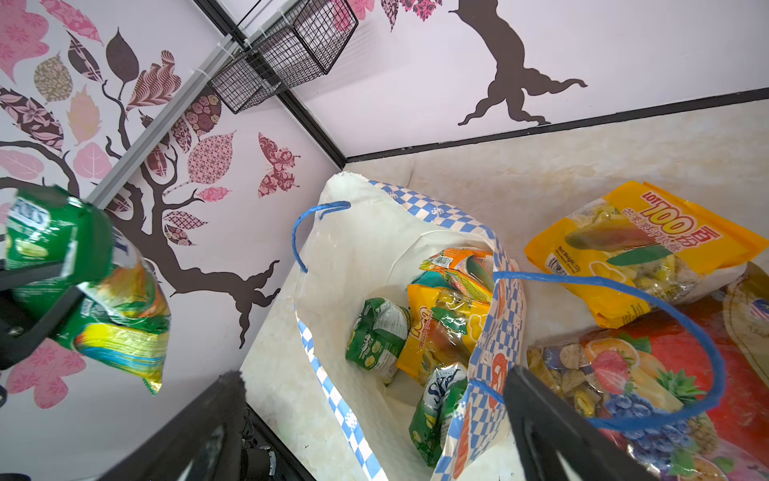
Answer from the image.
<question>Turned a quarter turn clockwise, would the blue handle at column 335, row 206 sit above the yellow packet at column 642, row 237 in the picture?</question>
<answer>Yes</answer>
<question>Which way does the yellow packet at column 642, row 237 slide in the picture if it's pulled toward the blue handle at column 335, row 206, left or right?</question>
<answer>Left</answer>
